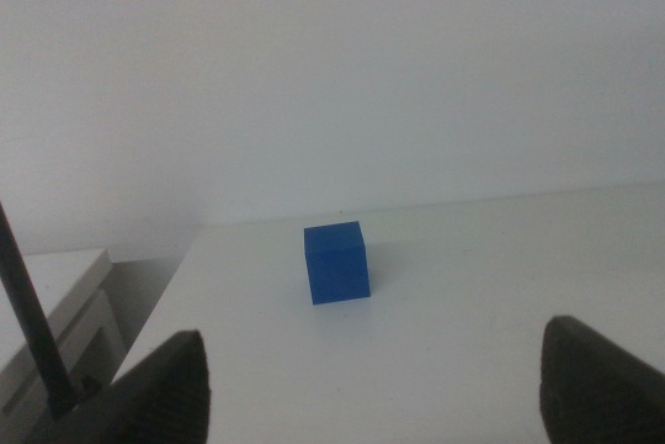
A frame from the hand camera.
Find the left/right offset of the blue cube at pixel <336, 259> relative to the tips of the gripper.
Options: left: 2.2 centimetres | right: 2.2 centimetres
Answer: left: 2.2 centimetres
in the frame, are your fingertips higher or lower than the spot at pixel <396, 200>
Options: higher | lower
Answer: lower
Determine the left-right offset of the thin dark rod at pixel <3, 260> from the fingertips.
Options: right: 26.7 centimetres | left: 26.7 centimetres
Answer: left: 26.7 centimetres
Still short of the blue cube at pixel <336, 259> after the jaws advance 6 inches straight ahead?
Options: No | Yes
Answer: Yes
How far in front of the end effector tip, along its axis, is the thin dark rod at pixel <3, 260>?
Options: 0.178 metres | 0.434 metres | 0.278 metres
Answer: 0.278 metres
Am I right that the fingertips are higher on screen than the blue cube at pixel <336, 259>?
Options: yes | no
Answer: no
